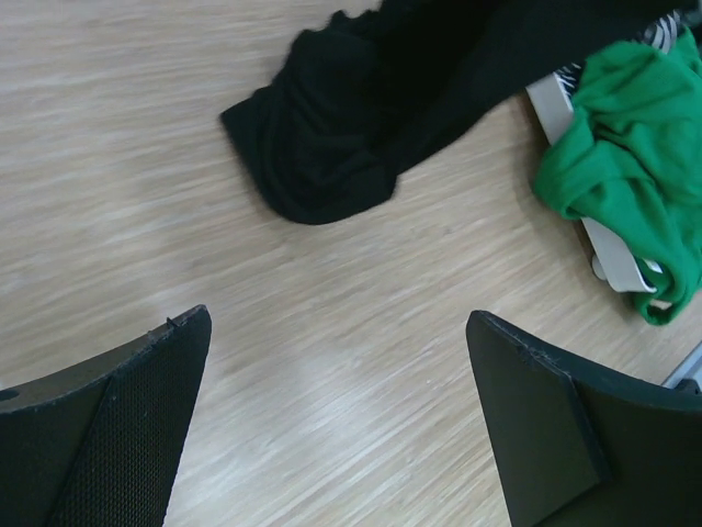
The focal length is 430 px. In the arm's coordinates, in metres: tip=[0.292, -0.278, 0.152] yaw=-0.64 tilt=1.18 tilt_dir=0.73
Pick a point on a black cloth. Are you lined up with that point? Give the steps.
Black cloth: pixel (374, 90)
Going straight down, the gripper lands at: (247, 345)
Gap right in the image ~ 0.072 m
Gap up in the image ~ 0.182 m
Image right, in the arm's axes = (cos(yaw), sin(yaw)) = (cos(-0.64), sin(-0.64)) = (0.802, -0.597)
Image up, in the arm's axes = (-sin(yaw), cos(yaw)) = (0.597, 0.802)
Move = gap right * image right + gap up * image up = 0.072 * (0.802, -0.597) + 0.182 * (0.597, 0.802) = (0.166, 0.103) m
Goal = tip + move = (0.292, -0.278) + (0.166, 0.103) = (0.458, -0.175) m
Distance to move = sqrt(0.166**2 + 0.103**2) = 0.195 m
Lined up (within 0.02 m)? 0.195 >= 0.02, so no
